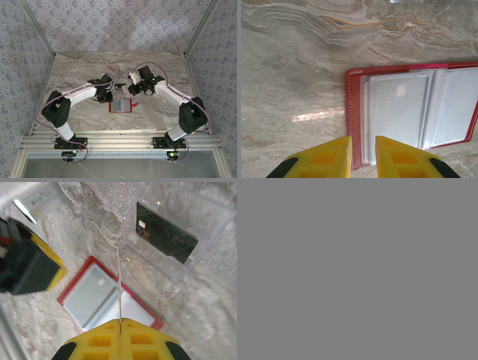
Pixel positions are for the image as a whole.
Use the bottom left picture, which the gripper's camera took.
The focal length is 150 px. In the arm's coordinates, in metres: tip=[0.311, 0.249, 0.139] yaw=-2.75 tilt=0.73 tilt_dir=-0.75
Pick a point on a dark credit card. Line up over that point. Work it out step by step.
Dark credit card: at (164, 234)
Where the gripper would land: (150, 312)
Error right in the image ≈ 0.031 m
Error up in the image ≈ 0.095 m
Image right, in the arm's axes = (cos(yaw), sin(yaw)) = (cos(-2.75), sin(-2.75)) = (-0.924, -0.382)
Image up, in the arm's axes = (-sin(yaw), cos(yaw)) = (0.382, -0.924)
Move = error right * image right + error up * image up = 0.031 * (-0.924, -0.382) + 0.095 * (0.382, -0.924) = (0.008, -0.100) m
Goal = tip + move = (0.311, 0.249) + (0.008, -0.100) = (0.319, 0.149) m
Length of the move = sqrt(0.008^2 + (-0.100)^2) = 0.100 m
Lined up before moving (within 0.02 m)? 0.100 >= 0.02, so no
